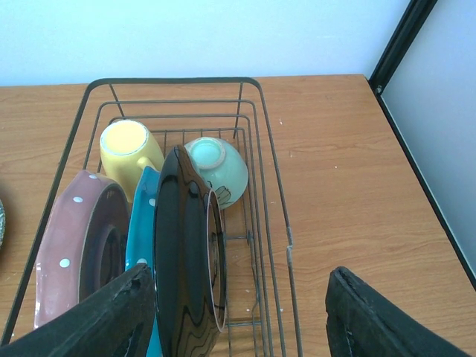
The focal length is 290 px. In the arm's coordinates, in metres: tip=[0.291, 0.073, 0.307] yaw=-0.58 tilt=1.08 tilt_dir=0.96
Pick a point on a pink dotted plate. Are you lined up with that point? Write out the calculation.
Pink dotted plate: at (82, 253)
Where the gripper would land if lowered vertically: (229, 346)
Offset right in the picture ~ -0.114 m
Offset up in the picture ~ 0.048 m
Picture right, in the arm's axes = (cos(yaw), sin(yaw)) = (cos(-0.58), sin(-0.58)) = (0.836, -0.548)
Picture up, in the arm's axes = (-sin(yaw), cos(yaw)) = (0.548, 0.836)
Move = offset right * picture right + offset up * picture up = -0.114 * (0.836, -0.548) + 0.048 * (0.548, 0.836) = (-0.069, 0.103) m
New position = tip + move = (0.291, 0.073) + (-0.069, 0.103) = (0.222, 0.176) m
Distance to move = sqrt((-0.069)**2 + 0.103**2) = 0.124 m
Lined up (within 0.02 m)? 0.124 >= 0.02, so no
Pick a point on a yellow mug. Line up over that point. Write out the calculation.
Yellow mug: at (129, 148)
Where the gripper would land if lowered vertically: (229, 346)
Offset right in the picture ~ -0.123 m
Offset up in the picture ~ 0.195 m
Picture right, in the arm's axes = (cos(yaw), sin(yaw)) = (cos(-0.58), sin(-0.58)) = (0.836, -0.548)
Picture up, in the arm's axes = (-sin(yaw), cos(yaw)) = (0.548, 0.836)
Move = offset right * picture right + offset up * picture up = -0.123 * (0.836, -0.548) + 0.195 * (0.548, 0.836) = (0.004, 0.230) m
New position = tip + move = (0.291, 0.073) + (0.004, 0.230) = (0.295, 0.303) m
Distance to move = sqrt(0.004**2 + 0.230**2) = 0.230 m
Lined up already (within 0.02 m)? 0.230 >= 0.02, so no
